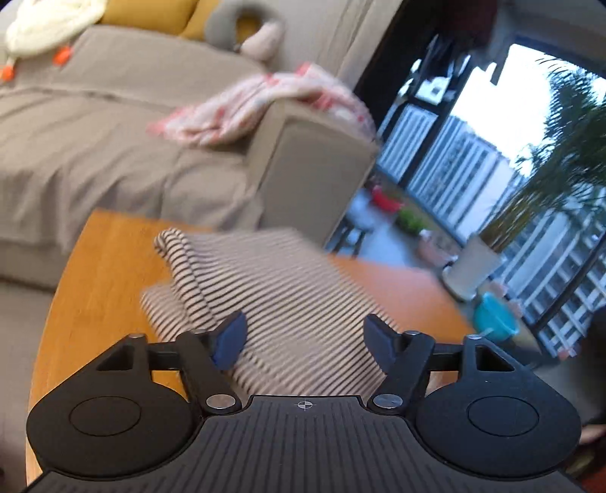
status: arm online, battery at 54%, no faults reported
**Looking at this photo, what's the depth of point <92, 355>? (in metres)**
Point <92, 355> is at a depth of 0.14 m.

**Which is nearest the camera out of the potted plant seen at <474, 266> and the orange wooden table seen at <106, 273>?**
In this photo, of the potted plant seen at <474, 266> and the orange wooden table seen at <106, 273>, the one closer to the camera is the orange wooden table.

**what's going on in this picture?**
a gripper is held over a folded striped cloth on a wooden table, with a covered sofa behind it and a balcony with plants and tall buildings off to the right.

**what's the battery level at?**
the battery is at 54%.

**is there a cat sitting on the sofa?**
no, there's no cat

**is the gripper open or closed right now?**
it's open

